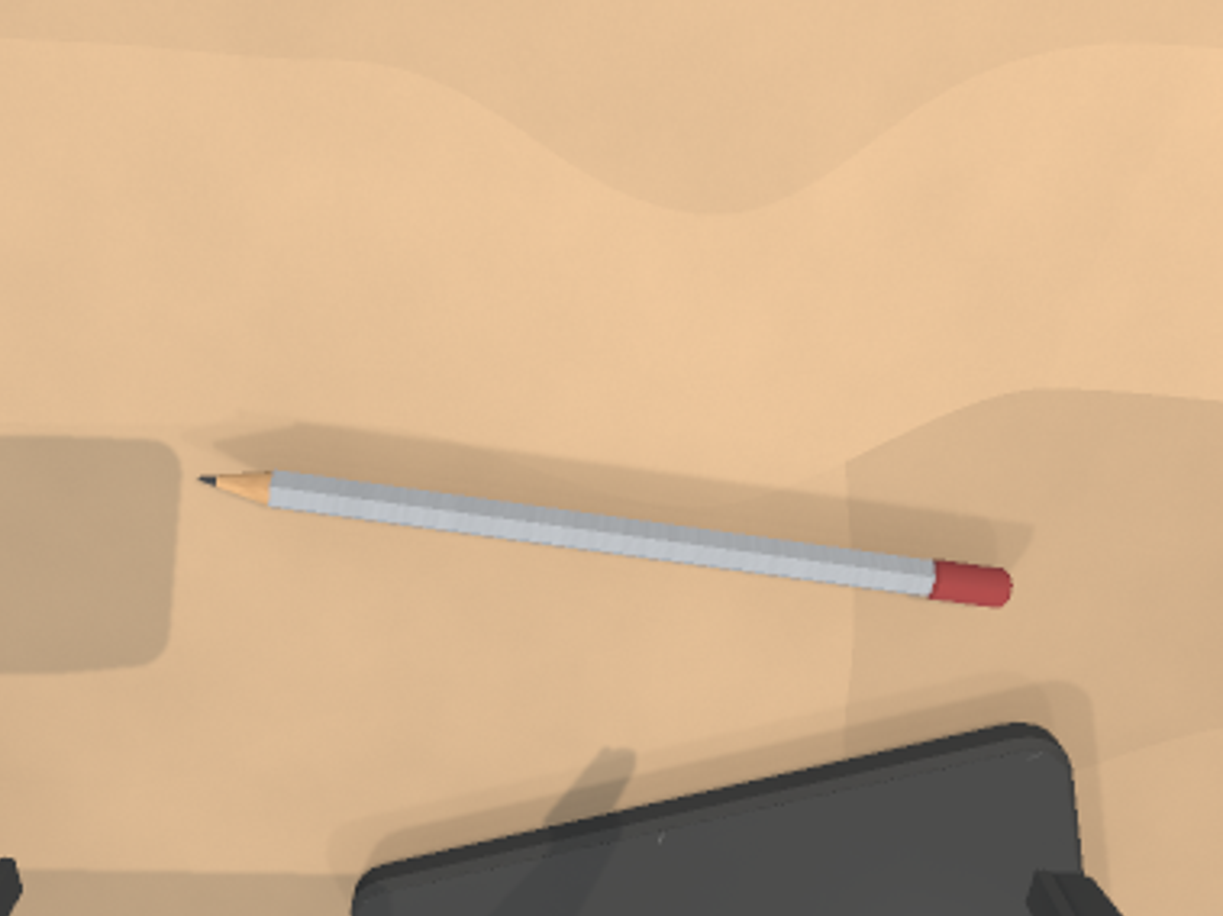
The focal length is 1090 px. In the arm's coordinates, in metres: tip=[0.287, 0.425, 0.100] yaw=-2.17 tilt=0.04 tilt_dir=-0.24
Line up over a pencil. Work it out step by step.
Pencil: pixel (621, 537)
Spot straight below the gripper: (533, 522)
Gap right in the image ≈ 0.015 m
Gap up in the image ≈ -0.003 m
Image right, in the arm's axes = (cos(yaw), sin(yaw)) = (cos(-2.17), sin(-2.17)) = (-0.564, -0.826)
Image up, in the arm's axes = (-sin(yaw), cos(yaw)) = (0.826, -0.564)
Move = gap right × image right + gap up × image up = 0.015 × (-0.564, -0.826) + (-0.003) × (0.826, -0.564) = (-0.011, -0.011) m
Target = tip + move = (0.287, 0.425) + (-0.011, -0.011) = (0.276, 0.414) m
Distance to move = √((-0.011)² + (-0.011)²) = 0.016 m
Already lined up (within 0.02 m)? 0.016 < 0.02, so yes
